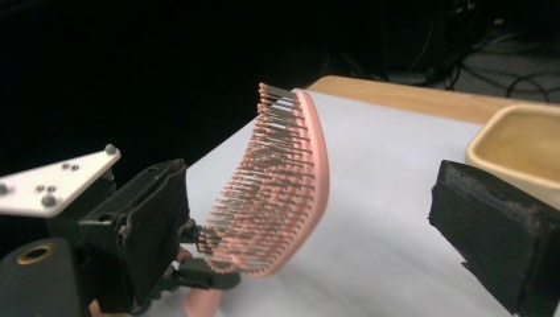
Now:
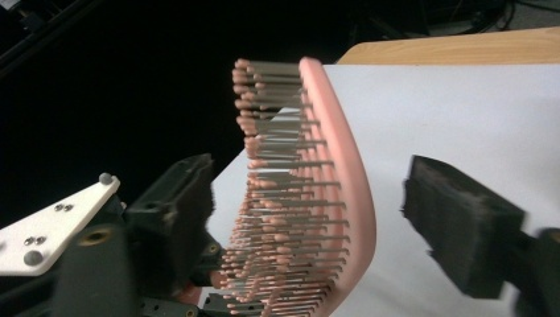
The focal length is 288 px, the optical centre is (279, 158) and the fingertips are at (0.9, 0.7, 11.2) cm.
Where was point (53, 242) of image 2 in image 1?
[63, 192]
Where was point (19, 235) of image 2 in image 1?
[28, 183]
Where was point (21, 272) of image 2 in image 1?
[35, 212]
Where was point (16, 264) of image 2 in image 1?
[29, 205]
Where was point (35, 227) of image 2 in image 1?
[44, 179]
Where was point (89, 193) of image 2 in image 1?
[93, 159]
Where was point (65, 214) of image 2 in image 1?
[71, 173]
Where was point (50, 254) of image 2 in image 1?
[62, 201]
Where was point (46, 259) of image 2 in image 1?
[59, 204]
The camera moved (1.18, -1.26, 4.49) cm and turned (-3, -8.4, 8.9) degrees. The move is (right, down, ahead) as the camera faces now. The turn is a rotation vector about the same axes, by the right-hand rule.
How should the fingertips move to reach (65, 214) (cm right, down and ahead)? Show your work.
Match in image 1: (71, 173)
Lens distortion: small
Without the rotation = (71, 173) rotated by (3, 8.4, -8.9) degrees = (133, 183)
Disparity in x = 133 - 65 = 68 px
Pixels from centre = 133 - 279 = -146 px
Depth = (focal length · move right - pixels from centre · move ahead) / disparity = (288 · 1.18 - (-146) · 4.49) / 68 = (339.84 - (-655.54)) / 68 = 995.38 / 68 = 14.6 cm
Right of the camera ≈ -11.0 cm
Down from the camera ≈ 2.9 cm
From the fingertips = (right, down, depth) - fingertips = (-11.0, 2.9, 14.6) - (0.9, 0.7, 11.2) = (-11.9, 2.2, 3.4) cm
Between the fingers? no
